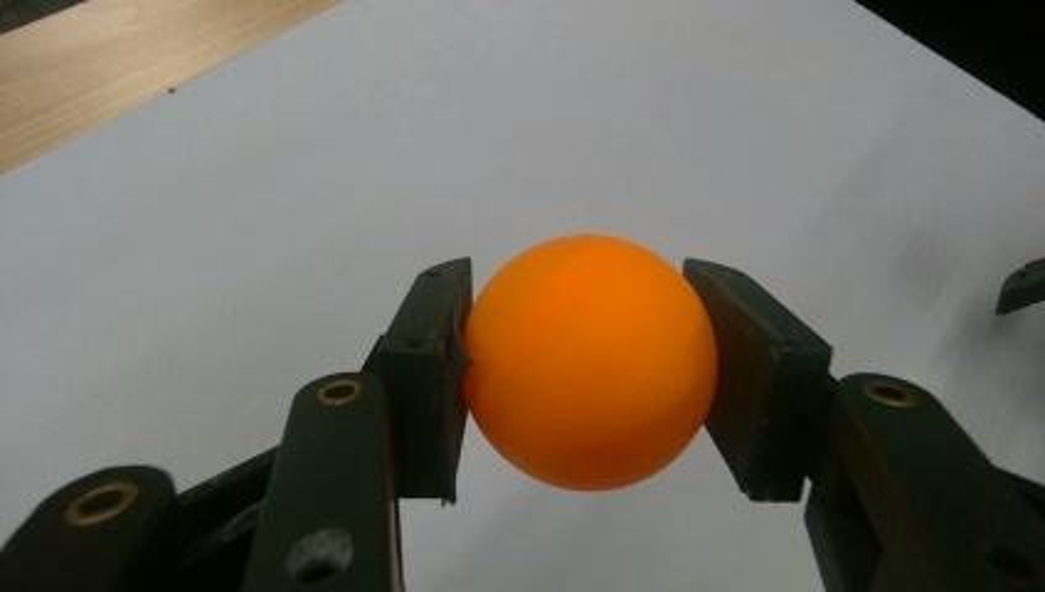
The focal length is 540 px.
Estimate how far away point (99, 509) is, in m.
0.057
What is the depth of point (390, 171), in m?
0.261
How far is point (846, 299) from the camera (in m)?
0.274
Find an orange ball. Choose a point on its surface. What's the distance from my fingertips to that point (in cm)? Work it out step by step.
Where the fingertips would meet: at (568, 331), depth: about 11.4 cm
Orange ball: at (590, 339), depth: about 8.0 cm
Forward = object depth - fingertip depth = 8.0 - 11.4 = -3.4 cm
Right of the fingertips: about 0.0 cm
Down from the fingertips: about -0.1 cm
Total distance = sqrt(forward^2 + right^2 + down^2) = sqrt((-3.4)^2 + 0.0^2 + (-0.1)^2) = 3.4 cm
